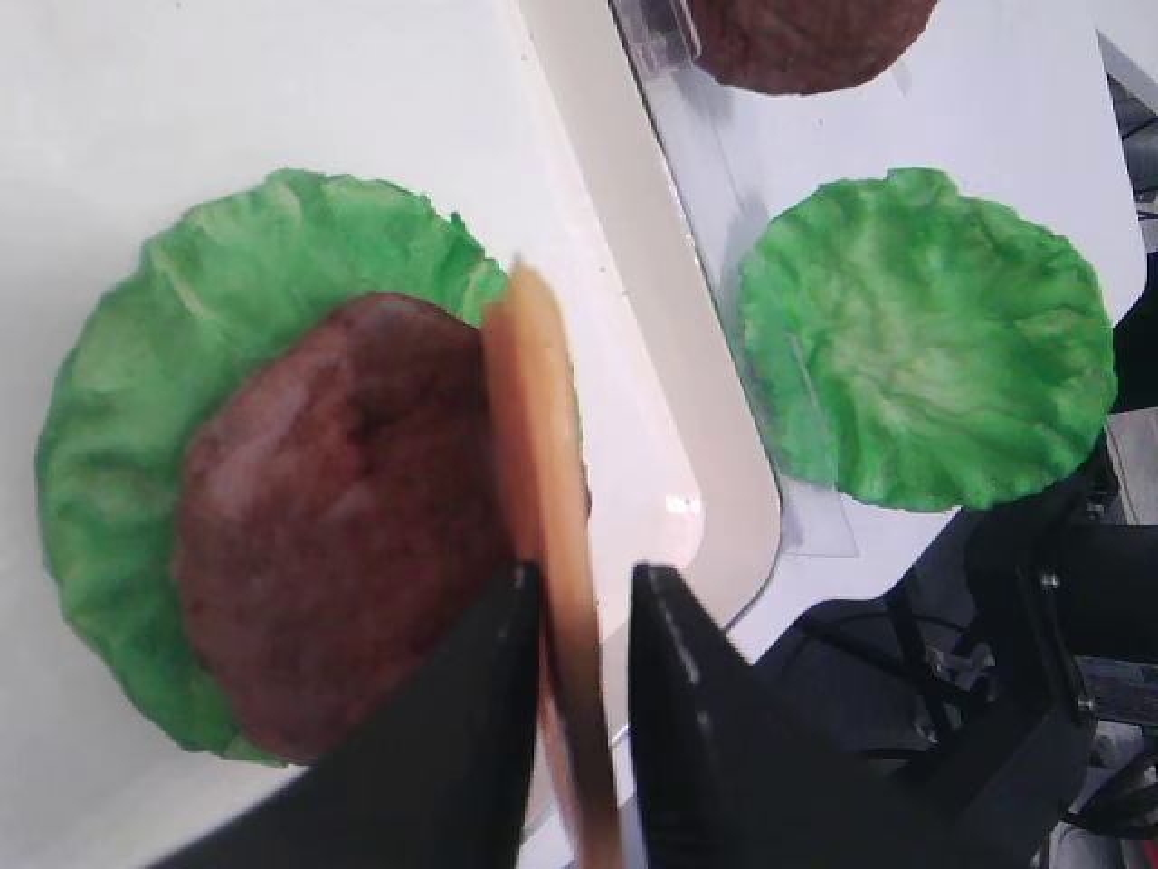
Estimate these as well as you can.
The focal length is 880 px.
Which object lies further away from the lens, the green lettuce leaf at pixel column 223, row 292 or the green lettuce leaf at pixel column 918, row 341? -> green lettuce leaf at pixel column 918, row 341
